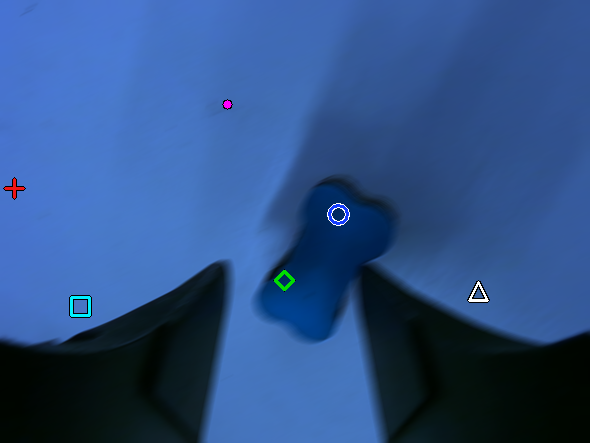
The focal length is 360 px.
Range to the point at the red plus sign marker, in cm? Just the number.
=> 21.3
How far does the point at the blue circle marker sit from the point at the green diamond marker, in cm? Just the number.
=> 3.8
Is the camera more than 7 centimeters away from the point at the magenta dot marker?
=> Yes
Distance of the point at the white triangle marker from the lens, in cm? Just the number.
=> 16.0
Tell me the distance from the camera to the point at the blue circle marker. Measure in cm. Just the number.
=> 14.7
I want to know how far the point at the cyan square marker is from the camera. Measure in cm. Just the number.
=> 23.0
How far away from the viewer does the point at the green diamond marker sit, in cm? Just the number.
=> 16.0
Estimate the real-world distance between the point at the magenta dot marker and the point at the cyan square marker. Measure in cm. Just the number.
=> 16.5
